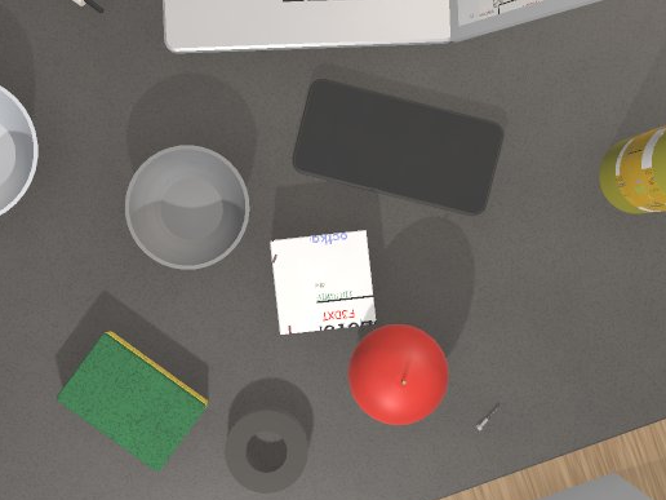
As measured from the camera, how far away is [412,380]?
684 mm

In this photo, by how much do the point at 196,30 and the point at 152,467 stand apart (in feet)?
1.097

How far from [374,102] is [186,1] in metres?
0.164

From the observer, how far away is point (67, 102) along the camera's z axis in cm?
74.6

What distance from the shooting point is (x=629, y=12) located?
0.758 meters

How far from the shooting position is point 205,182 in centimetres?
74.5

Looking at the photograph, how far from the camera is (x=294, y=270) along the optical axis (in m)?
0.724

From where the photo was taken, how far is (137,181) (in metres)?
0.719

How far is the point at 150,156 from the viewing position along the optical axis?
2.453 ft

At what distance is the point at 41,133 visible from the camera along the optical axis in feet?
2.446

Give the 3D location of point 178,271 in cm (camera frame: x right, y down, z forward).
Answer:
(-12.1, 1.7, 74.8)

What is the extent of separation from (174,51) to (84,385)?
0.867ft

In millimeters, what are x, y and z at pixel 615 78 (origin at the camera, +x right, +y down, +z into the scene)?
(222, -135, 758)

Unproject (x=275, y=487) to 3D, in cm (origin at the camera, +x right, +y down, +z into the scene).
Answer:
(-4.4, 18.2, 73.2)

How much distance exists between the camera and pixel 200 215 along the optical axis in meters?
0.745
